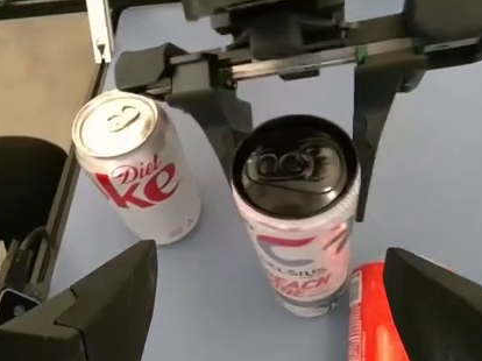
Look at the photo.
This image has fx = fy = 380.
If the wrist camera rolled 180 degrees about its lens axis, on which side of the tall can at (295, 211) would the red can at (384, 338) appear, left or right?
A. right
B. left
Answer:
B. left
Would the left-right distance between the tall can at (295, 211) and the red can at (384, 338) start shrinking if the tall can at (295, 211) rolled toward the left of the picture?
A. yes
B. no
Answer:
B. no
